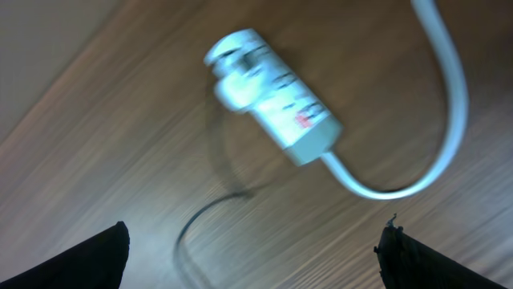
For the next grasp on the socket at 272,99, shift left or shift right?
Right.
how far in front of the tool tip is the socket at 272,99, along the approach
[m]
0.258 meters.
